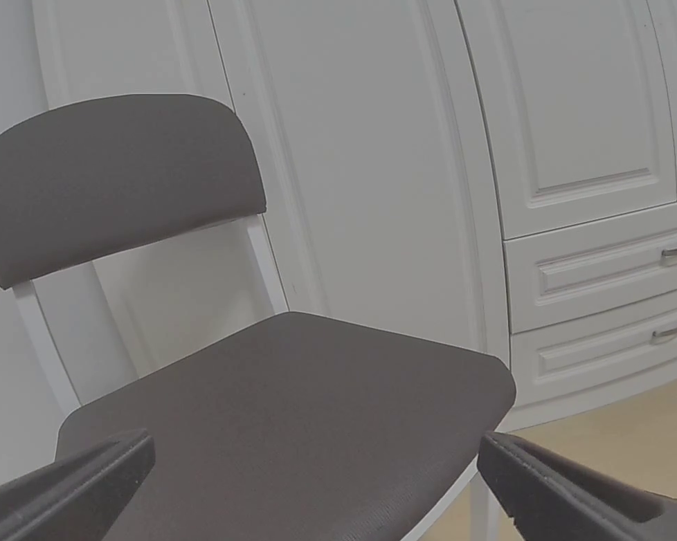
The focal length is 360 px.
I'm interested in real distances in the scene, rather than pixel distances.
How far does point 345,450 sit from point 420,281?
0.43m

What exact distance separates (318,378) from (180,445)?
141mm

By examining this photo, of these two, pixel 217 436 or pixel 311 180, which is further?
pixel 311 180

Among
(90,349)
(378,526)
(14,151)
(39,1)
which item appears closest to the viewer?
(378,526)

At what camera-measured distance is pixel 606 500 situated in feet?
0.17

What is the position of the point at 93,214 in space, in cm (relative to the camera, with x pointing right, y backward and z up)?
(-29.7, -37.6, 6.7)

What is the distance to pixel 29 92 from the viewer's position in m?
0.69

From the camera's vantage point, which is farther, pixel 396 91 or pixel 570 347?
pixel 570 347

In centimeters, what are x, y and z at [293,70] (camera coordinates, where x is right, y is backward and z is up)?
(-6.9, -53.3, 32.5)

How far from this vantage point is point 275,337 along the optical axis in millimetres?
455

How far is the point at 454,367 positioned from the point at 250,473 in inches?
7.52

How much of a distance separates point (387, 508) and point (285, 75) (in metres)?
0.59

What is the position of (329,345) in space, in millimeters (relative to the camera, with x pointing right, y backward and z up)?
(-9, -403, -85)

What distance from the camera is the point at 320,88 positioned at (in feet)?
1.77

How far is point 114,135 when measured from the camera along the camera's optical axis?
393 millimetres

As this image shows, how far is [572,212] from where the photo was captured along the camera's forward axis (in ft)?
1.88

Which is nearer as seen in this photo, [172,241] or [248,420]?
[248,420]

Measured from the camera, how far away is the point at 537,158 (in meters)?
0.55

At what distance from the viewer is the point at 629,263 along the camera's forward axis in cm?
58.9

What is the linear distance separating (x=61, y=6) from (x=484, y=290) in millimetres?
1010

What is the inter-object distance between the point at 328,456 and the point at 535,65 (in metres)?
0.64

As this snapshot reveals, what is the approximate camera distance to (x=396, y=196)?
23.11 inches

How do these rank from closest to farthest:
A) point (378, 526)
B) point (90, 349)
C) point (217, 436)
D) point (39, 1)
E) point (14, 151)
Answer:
1. point (378, 526)
2. point (217, 436)
3. point (14, 151)
4. point (39, 1)
5. point (90, 349)
